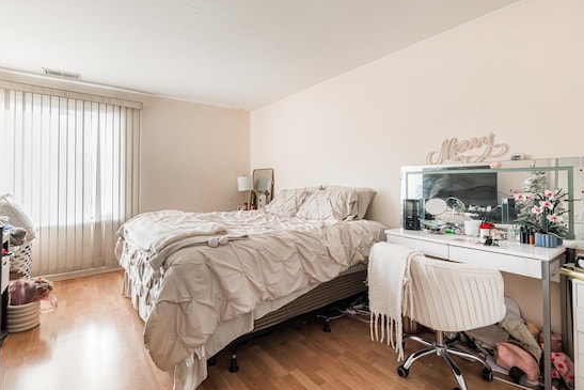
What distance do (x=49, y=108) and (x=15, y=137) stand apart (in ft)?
1.65

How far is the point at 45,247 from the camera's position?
354cm

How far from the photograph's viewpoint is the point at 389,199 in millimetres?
3080

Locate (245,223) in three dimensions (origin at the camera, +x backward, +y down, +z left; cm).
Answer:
(-291, 29, 48)

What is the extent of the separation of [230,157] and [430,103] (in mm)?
3432

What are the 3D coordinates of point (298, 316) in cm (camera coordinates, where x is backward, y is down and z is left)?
(-249, 104, -5)

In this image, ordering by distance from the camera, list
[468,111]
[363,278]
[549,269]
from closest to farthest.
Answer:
[549,269], [468,111], [363,278]

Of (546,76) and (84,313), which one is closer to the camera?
(546,76)

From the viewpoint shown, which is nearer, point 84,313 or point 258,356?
point 258,356

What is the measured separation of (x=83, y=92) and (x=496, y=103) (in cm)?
468

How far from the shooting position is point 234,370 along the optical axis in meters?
1.92

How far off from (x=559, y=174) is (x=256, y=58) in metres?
2.81

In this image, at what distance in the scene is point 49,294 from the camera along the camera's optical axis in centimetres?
272

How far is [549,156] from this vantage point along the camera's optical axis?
2.06 metres

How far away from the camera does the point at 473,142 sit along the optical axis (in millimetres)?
2430

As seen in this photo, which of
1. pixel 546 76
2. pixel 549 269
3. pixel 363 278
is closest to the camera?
pixel 549 269

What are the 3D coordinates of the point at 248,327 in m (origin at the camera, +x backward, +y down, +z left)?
(-1.92, 0.87, 0.29)

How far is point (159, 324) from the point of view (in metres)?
1.55

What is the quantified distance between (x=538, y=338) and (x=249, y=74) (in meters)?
3.64

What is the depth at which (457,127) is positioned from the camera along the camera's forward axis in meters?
2.53

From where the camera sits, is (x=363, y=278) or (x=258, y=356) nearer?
(x=258, y=356)

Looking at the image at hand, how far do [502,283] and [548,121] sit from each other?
4.13 ft

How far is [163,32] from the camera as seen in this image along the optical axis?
8.13 feet
